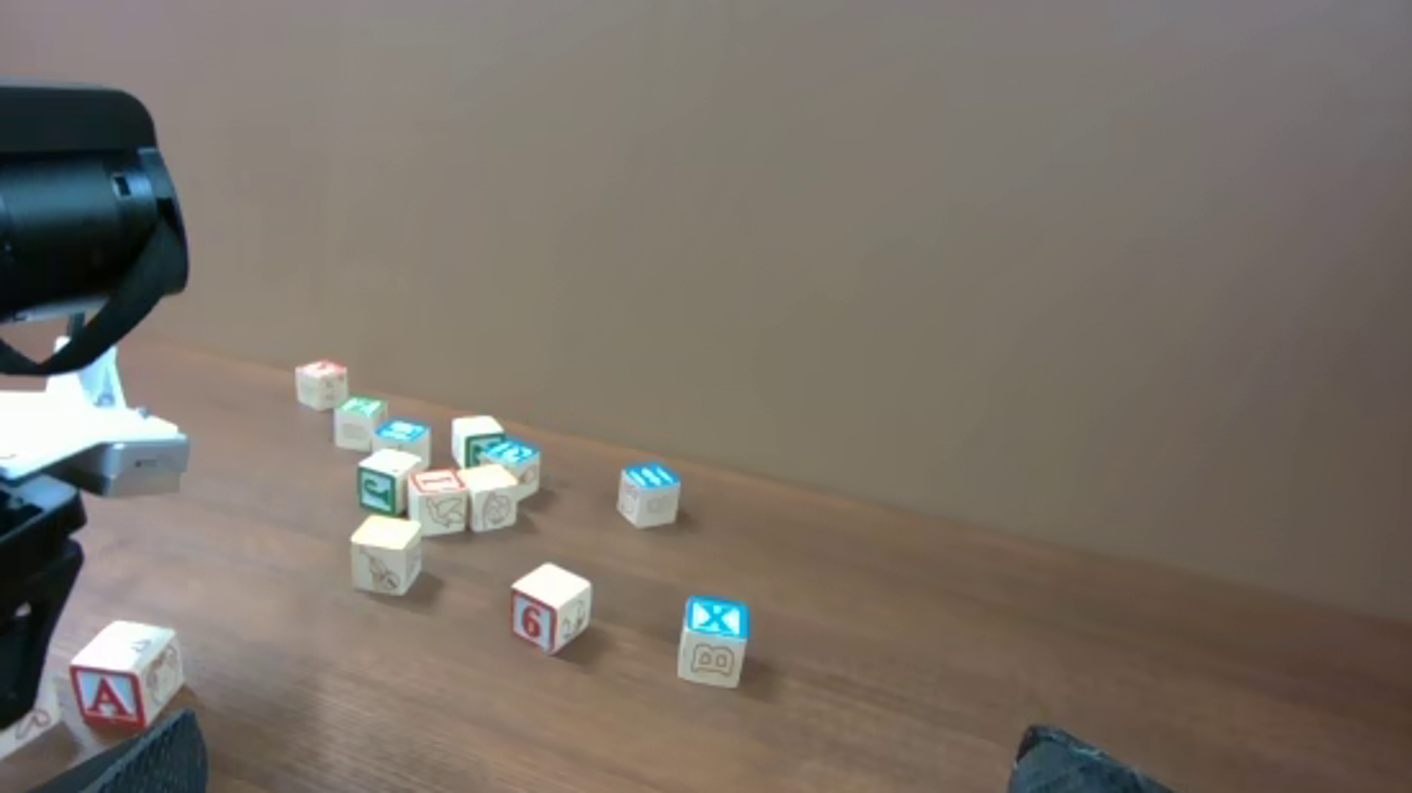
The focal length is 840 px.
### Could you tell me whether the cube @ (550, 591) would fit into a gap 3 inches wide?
yep

